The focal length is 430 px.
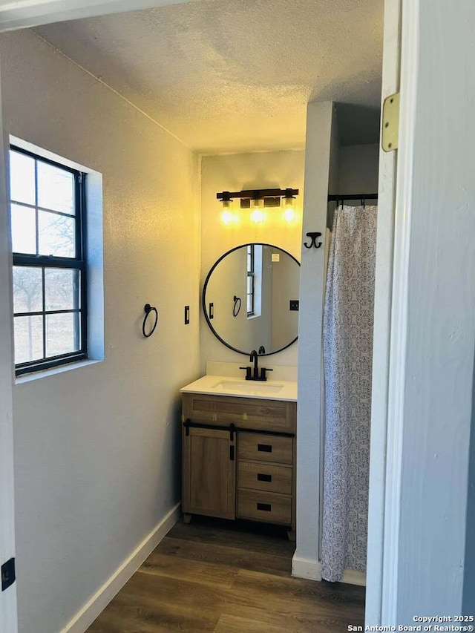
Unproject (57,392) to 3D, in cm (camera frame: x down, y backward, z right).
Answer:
(31, -174, -73)

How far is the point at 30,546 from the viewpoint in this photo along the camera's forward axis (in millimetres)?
1603

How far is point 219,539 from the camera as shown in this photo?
270cm

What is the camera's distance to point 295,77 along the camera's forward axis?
1.95 metres

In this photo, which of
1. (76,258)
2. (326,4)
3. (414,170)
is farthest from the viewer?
(76,258)

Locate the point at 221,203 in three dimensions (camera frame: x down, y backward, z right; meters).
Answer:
(-0.84, -3.19, -0.12)

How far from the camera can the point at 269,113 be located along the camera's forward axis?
7.82 ft

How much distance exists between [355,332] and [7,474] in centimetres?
175

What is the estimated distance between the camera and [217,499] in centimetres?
279

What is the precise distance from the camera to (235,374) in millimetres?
3258

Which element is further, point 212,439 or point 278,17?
point 212,439

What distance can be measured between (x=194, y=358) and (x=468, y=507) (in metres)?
2.71

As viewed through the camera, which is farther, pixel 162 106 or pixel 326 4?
pixel 162 106

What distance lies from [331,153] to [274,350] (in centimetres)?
141

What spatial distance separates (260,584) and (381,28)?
8.52ft

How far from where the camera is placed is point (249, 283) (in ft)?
10.4

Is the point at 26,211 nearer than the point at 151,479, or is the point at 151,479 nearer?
the point at 26,211

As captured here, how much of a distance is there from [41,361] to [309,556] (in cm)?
175

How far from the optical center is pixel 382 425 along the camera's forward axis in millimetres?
652

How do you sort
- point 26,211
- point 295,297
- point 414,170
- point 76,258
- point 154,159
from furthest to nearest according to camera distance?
point 295,297
point 154,159
point 76,258
point 26,211
point 414,170

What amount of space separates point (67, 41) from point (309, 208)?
131 cm

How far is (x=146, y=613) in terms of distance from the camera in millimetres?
2057

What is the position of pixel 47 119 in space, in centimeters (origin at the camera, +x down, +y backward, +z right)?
(-75, -164, -72)
